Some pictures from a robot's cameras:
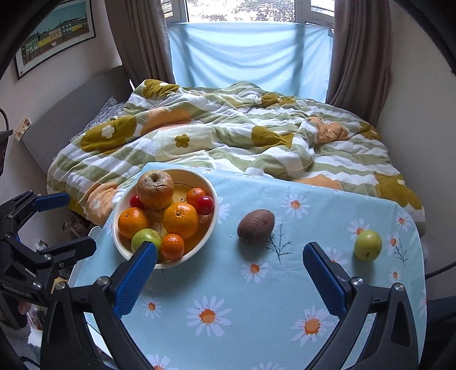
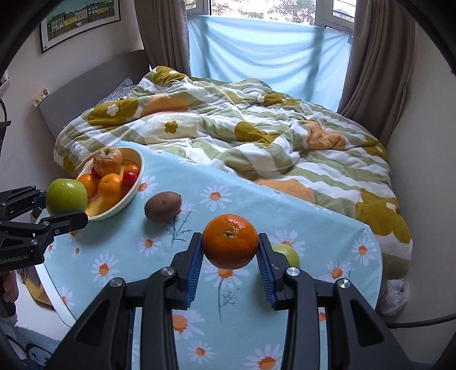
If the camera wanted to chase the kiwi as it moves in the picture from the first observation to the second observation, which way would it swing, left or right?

Left.

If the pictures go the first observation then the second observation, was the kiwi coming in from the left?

No.

